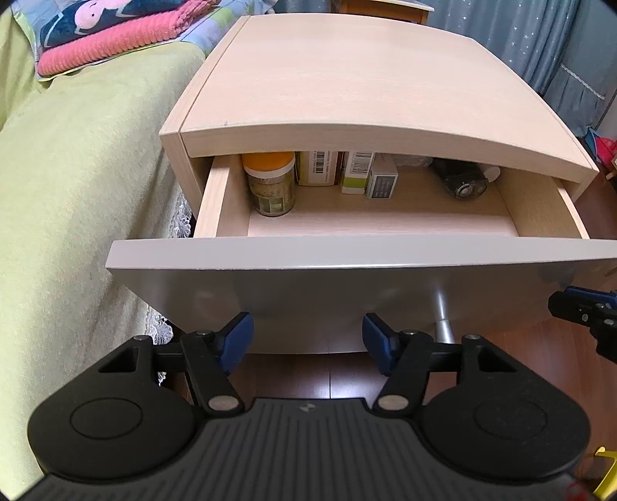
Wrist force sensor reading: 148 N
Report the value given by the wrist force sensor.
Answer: The wrist force sensor reads 148 N.
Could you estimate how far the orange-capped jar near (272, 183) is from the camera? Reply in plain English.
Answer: About 23.8 centimetres from the camera.
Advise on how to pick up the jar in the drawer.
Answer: Grip it gently around its sides and lift it straight up, clear of the drawer and the tabletop above.
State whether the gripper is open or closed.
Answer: The gripper is open, with a wide gap between its fingers.
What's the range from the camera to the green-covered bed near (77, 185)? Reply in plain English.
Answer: It's roughly 24.2 centimetres from the lens.
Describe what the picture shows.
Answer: A black gripper with blue fingertips faces an open drawer in a pale wooden nightstand, which holds a jar, some small boxes and a dark object, next to a bed with a light green cover.
